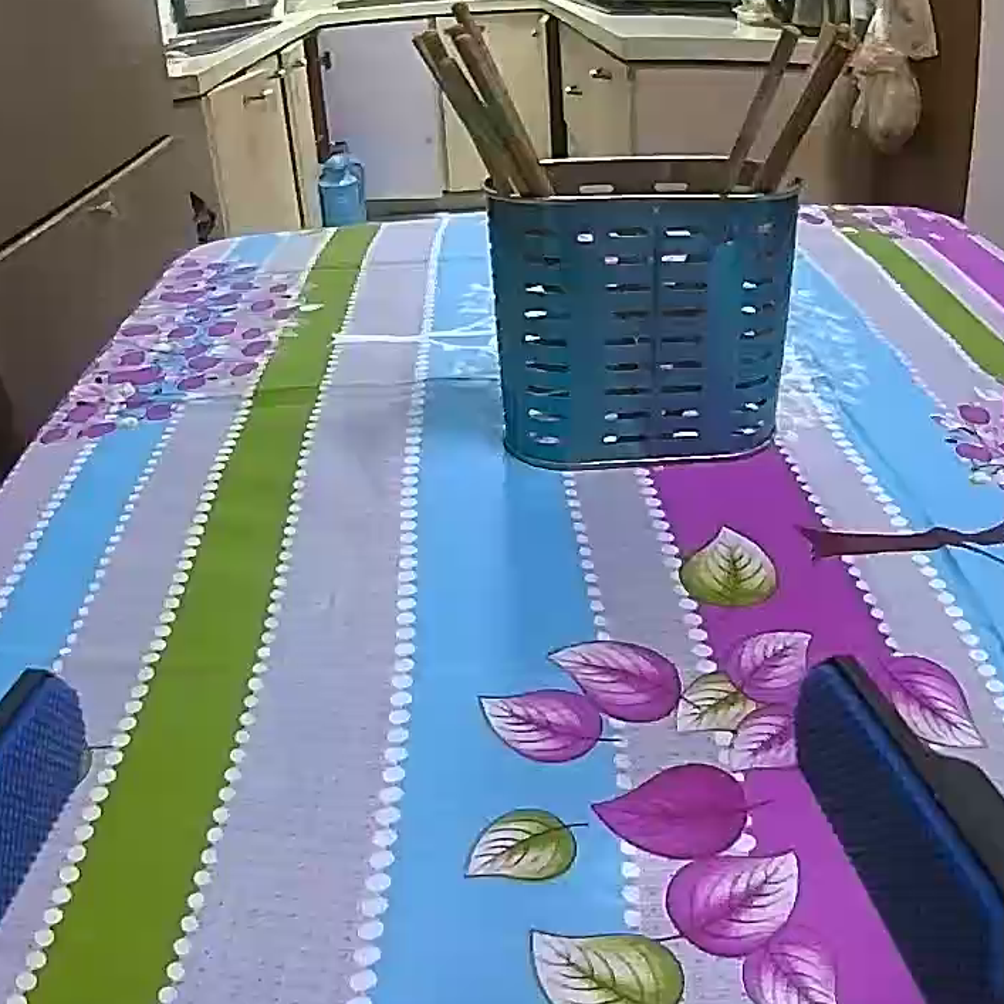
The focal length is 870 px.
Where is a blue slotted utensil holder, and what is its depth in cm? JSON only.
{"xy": [644, 290], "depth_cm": 39.5}
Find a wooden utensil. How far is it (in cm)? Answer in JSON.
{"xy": [477, 58], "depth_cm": 34.2}
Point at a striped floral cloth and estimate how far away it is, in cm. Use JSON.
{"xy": [446, 925], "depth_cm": 23.9}
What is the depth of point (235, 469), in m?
0.472
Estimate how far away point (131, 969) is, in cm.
22.7
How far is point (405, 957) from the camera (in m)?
0.231
